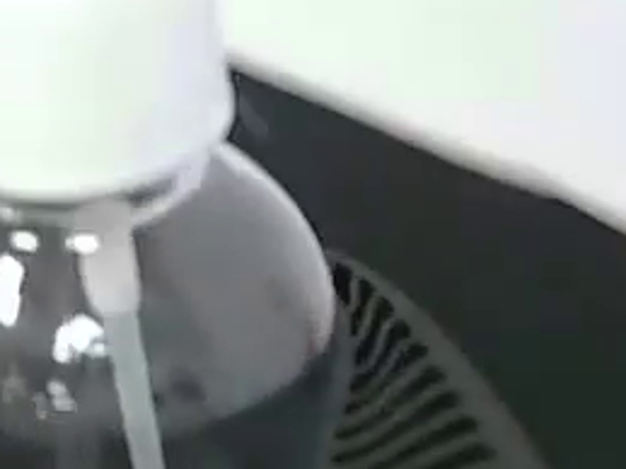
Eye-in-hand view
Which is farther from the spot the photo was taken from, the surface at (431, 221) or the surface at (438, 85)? surface at (438, 85)
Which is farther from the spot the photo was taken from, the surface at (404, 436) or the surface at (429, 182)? surface at (429, 182)
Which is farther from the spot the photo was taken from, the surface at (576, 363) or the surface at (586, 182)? surface at (586, 182)
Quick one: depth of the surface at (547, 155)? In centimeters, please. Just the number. 40.7
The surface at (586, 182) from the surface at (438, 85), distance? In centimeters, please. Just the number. 6.3
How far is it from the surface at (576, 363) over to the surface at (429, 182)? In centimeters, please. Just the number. 8.5
